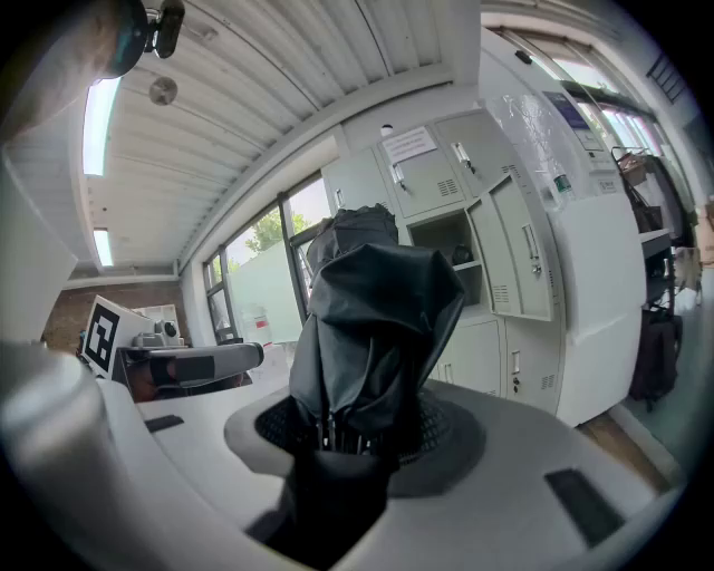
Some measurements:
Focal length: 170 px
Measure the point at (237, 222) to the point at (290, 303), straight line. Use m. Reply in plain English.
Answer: The direct distance between the point at (237, 222) and the point at (290, 303) works out to 1.41 meters.
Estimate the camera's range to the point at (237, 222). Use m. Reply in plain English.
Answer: The scene depth at the point at (237, 222) is 1.93 meters.
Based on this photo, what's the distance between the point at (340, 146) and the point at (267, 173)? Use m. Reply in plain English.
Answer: distance from the point at (340, 146) to the point at (267, 173) is roughly 0.89 meters
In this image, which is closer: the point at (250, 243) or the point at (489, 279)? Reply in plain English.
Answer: Comparing how far the point at (250, 243) and the point at (489, 279) are from the camera, the nearer is the point at (489, 279).
